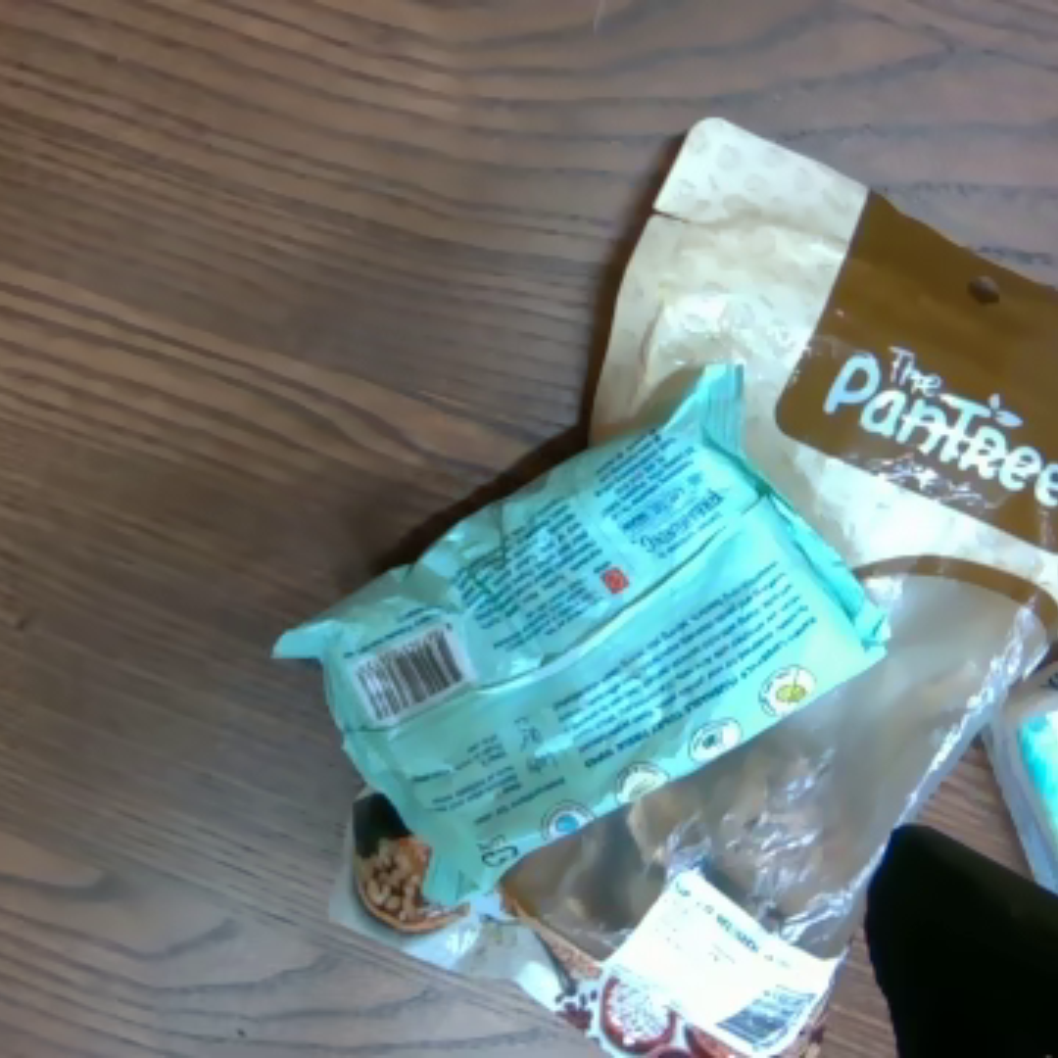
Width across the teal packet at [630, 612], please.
~7.3 cm
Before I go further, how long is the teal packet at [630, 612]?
~11.4 cm
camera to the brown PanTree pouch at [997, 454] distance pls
~20.5 cm
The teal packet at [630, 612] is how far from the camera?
~21.4 cm
